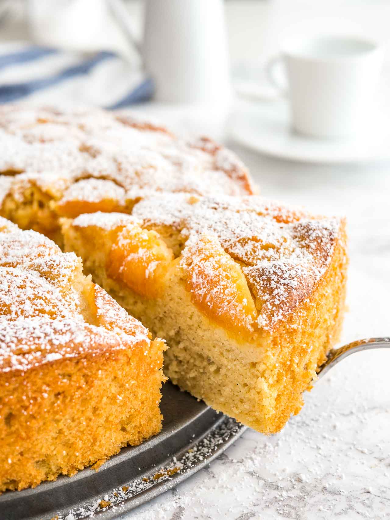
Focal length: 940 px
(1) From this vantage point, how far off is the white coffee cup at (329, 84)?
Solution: 0.604 metres
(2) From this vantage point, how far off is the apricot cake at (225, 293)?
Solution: 0.402 metres
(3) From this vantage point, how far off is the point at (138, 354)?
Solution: 0.385 metres
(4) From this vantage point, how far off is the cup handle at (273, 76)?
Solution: 0.656 metres
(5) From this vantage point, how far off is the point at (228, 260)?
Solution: 0.415 metres
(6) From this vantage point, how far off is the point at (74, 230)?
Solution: 0.455 metres
